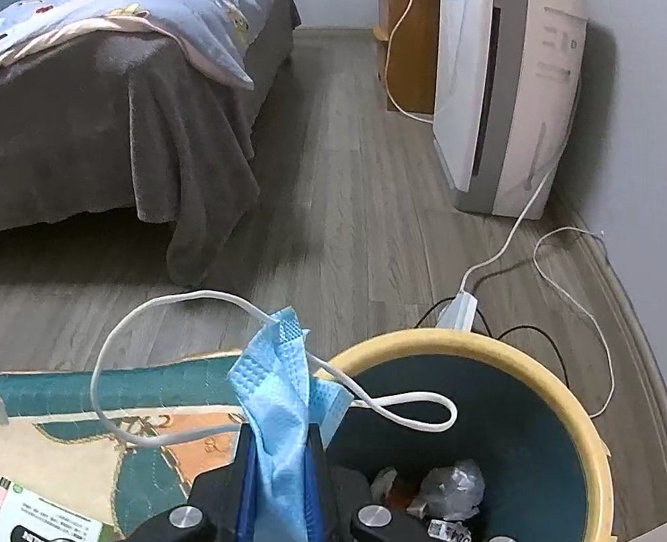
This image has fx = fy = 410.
In this photo, does the surface at <364, 288> lie less than 130 cm from the point the shot was taken from? Yes
Work out whether the surface at <143, 370> or the power strip near <460, 310> is the more distant one. The power strip near <460, 310>
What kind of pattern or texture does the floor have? Grey wood-grain planks
need distance the patterned rug near <151, 471> to the blue face mask near <282, 411>
Answer in centimeters. No need to be exact. 22 cm
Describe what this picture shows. A gripper holds a crumpled blue face mask with white ear loops beside an open bin in a bedroom, with a bed and a tall white appliance in the background.
Between the blue face mask near <282, 411> and the yellow-rimmed teal trash bin near <581, 438>, what's closest to the camera? The blue face mask
